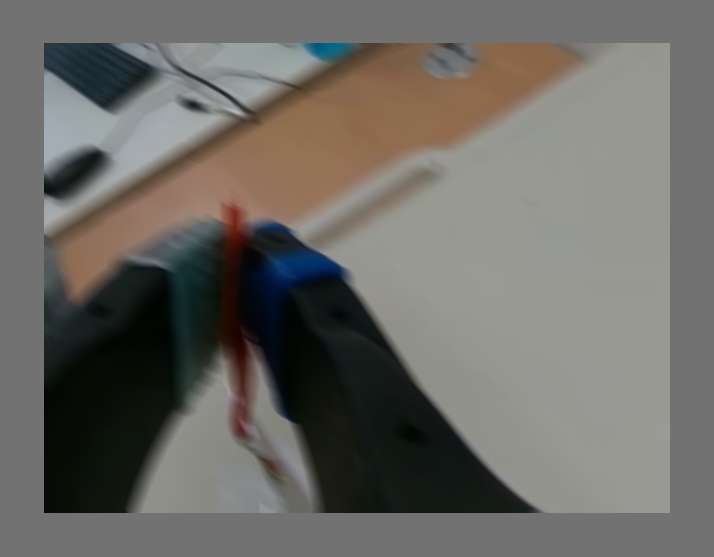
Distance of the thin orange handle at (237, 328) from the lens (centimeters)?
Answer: 12.6cm
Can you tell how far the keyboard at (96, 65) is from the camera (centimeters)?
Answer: 105.6cm
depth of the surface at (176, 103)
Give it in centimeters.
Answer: 92.4cm
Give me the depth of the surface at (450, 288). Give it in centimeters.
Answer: 34.1cm
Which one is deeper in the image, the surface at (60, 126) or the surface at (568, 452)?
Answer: the surface at (60, 126)
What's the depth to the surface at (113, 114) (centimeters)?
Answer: 95.9cm
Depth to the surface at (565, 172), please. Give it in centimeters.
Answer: 36.7cm
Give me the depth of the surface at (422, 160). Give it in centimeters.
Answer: 41.4cm
